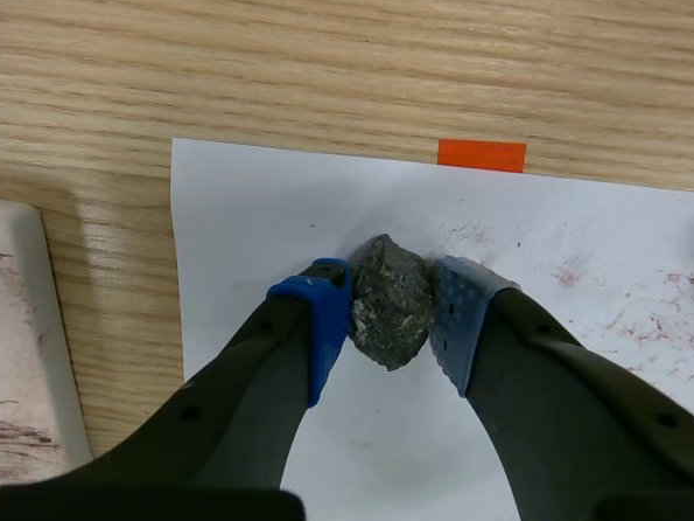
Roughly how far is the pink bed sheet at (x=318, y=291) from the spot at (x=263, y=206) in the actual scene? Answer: No pink bed sheet visible
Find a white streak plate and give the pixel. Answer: (x=13, y=338)
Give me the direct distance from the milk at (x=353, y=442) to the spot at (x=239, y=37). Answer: Can't see any milk
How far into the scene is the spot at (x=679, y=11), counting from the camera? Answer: 9.8 centimeters
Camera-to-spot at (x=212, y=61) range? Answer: 10.3 centimeters
